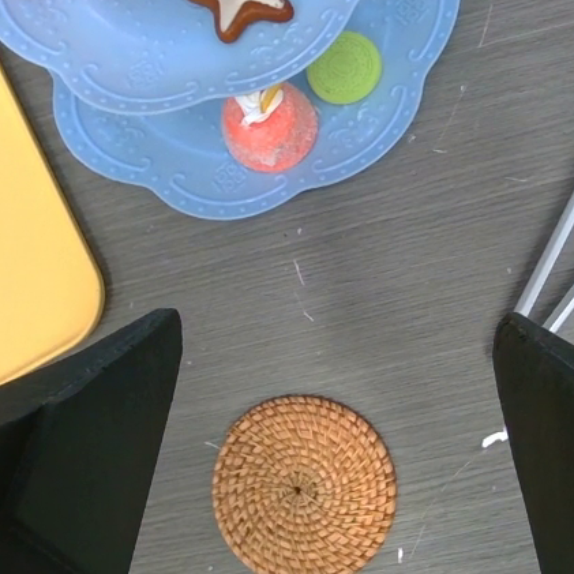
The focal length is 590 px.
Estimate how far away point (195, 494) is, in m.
0.346
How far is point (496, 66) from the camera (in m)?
0.350
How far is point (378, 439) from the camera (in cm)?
33.4
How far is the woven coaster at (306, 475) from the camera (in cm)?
34.2
